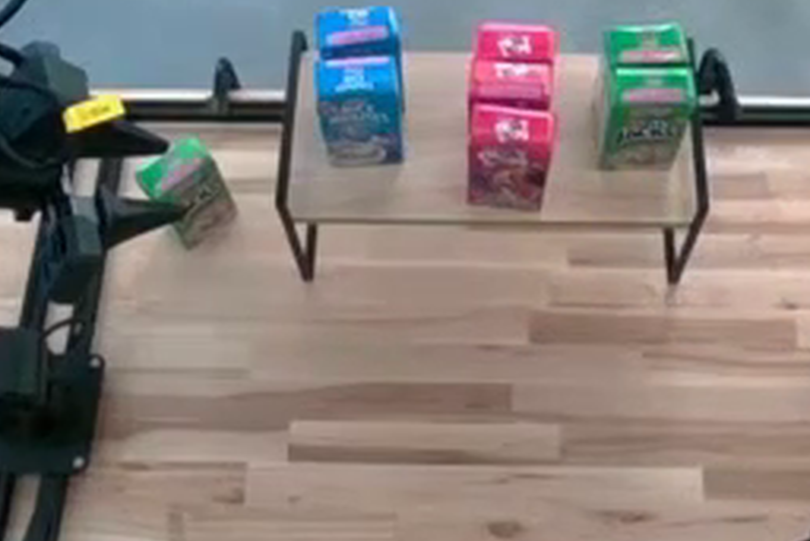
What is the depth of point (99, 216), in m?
0.618
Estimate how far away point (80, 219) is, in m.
0.609
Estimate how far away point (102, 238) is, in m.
0.610
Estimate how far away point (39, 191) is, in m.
0.631
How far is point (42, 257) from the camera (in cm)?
62.1
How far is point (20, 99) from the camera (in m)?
0.598
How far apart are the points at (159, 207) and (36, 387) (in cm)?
34.2
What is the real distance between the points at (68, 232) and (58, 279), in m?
0.030
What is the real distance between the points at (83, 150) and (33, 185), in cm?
8.2
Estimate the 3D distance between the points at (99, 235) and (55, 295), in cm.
4.7
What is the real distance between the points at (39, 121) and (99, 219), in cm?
6.8
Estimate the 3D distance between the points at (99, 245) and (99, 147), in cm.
12.6
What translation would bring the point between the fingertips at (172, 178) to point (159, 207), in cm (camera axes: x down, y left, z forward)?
2.2, -0.1, -3.4
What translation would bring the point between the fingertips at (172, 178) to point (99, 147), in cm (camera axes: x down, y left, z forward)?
-2.1, 4.8, -0.8
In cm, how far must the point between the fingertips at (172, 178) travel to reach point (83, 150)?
6.3
